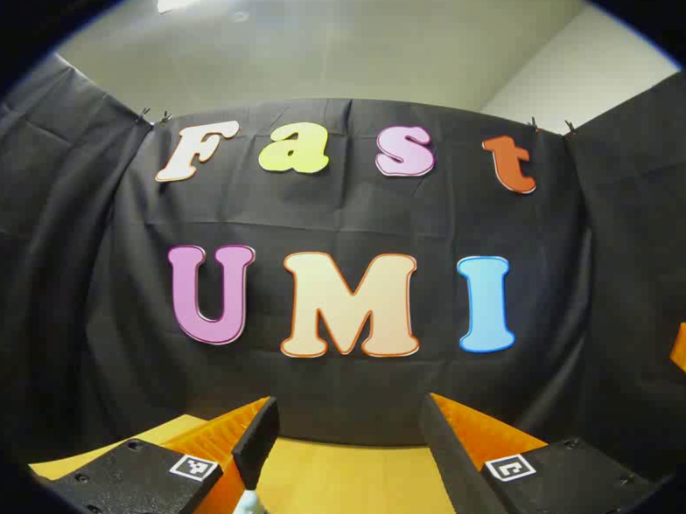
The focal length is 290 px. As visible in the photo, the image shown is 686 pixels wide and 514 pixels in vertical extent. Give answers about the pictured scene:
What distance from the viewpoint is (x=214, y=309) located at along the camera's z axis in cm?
68.9

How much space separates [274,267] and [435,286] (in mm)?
425

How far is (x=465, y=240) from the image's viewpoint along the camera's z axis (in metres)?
0.732

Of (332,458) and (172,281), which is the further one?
(172,281)

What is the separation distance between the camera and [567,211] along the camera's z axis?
74.8cm

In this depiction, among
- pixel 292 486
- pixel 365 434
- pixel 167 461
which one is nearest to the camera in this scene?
pixel 167 461

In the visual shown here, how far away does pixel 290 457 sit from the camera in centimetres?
46.6

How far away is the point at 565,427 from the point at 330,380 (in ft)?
2.443

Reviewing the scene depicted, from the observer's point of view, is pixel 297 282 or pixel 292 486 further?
pixel 297 282

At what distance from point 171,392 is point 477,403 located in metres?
0.915

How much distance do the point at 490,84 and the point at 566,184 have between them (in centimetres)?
143.9

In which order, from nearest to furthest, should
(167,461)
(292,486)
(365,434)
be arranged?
1. (167,461)
2. (292,486)
3. (365,434)

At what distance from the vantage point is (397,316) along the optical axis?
0.682m

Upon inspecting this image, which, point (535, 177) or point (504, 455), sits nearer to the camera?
point (504, 455)

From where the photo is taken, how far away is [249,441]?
0.084 metres

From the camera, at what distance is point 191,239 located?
72.1 cm

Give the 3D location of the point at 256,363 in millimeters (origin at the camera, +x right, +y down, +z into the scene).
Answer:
(-229, 311, 658)

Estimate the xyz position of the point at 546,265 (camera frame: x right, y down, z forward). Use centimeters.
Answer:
(64.6, 1.5, 72.3)

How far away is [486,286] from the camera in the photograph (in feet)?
2.292

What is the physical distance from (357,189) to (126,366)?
944 mm

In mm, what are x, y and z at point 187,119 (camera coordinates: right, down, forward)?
(-607, -626, 850)

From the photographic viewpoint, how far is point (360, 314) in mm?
682

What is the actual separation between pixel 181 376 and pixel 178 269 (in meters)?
0.353
